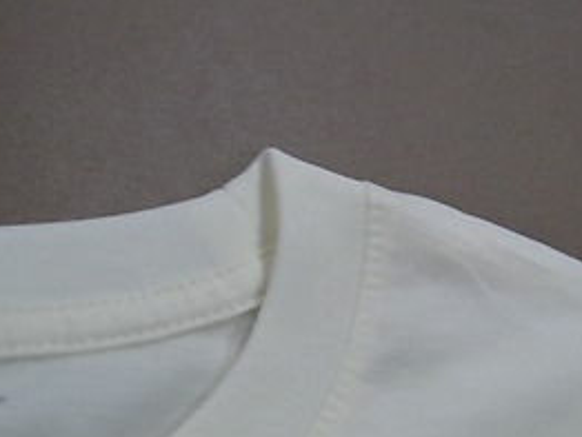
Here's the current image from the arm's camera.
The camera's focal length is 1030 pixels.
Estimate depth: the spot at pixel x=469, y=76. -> 27.2 cm
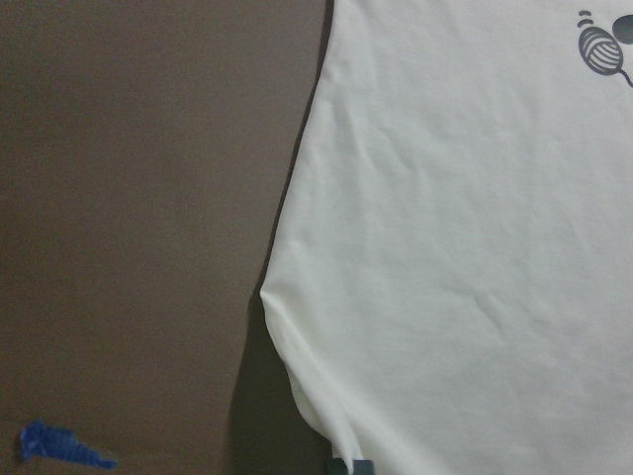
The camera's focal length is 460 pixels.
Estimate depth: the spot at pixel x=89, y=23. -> 19.4 cm
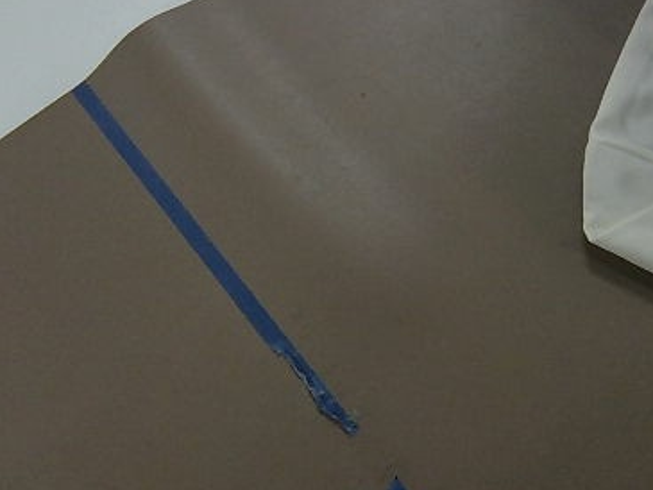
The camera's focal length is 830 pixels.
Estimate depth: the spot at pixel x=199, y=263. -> 44.2 cm
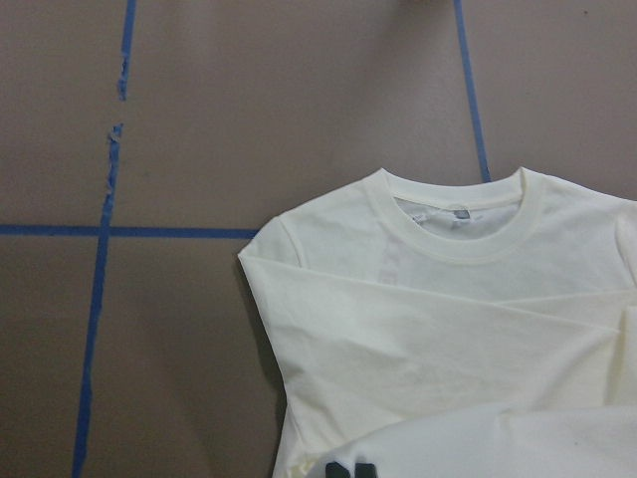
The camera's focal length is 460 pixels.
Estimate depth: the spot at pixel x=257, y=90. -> 51.6 cm
